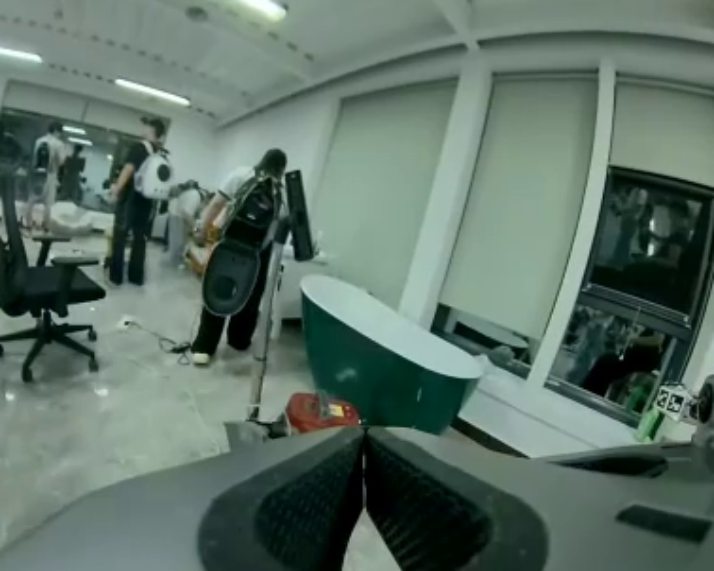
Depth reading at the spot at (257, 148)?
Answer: 3.99 meters
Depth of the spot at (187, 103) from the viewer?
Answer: 3.81 meters
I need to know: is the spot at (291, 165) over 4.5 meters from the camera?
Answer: No
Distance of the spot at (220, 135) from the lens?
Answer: 4.74 meters
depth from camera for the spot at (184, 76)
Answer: 3.41 meters
